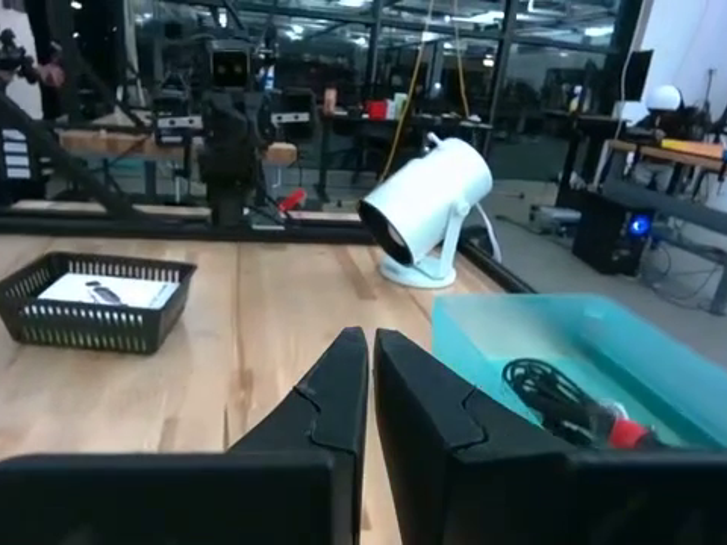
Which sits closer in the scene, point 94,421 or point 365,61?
point 94,421

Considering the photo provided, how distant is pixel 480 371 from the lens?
375 millimetres

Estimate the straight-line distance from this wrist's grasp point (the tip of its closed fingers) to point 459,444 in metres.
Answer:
0.05

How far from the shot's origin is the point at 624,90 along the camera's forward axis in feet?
11.54

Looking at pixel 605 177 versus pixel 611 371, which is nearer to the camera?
pixel 611 371

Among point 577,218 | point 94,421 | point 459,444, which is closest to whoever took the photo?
point 459,444

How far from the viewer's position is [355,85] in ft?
13.40

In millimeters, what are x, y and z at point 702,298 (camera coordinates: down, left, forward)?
(161, -2063, 3122)

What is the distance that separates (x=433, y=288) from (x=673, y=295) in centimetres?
310.3

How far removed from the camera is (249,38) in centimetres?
54.5

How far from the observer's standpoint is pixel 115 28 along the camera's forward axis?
2812 mm

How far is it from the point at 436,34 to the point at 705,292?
275.3cm

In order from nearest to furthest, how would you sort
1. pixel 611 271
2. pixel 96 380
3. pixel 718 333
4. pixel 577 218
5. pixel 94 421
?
pixel 94 421 → pixel 96 380 → pixel 718 333 → pixel 611 271 → pixel 577 218

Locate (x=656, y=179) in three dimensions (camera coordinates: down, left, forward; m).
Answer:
(-0.633, -1.982, 3.447)

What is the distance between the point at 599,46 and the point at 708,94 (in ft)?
3.05

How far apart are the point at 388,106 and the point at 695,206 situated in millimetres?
2175

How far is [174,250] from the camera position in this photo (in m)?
0.68

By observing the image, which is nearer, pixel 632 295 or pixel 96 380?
pixel 96 380

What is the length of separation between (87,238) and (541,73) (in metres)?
4.45

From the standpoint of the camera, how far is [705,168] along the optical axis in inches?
115.84

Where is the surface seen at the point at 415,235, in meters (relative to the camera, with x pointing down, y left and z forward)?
(-0.045, -0.062, 0.607)

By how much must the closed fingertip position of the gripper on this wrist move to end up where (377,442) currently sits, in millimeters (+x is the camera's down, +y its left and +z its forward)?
(108, -7, 255)

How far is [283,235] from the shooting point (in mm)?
753

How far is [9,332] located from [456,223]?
0.49 m

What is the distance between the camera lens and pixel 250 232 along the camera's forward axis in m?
0.74

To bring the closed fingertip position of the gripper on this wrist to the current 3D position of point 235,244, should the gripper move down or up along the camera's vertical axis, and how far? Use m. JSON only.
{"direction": "up", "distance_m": 0.060}

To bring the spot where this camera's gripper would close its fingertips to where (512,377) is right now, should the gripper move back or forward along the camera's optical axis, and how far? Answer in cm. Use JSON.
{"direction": "forward", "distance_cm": 31.1}
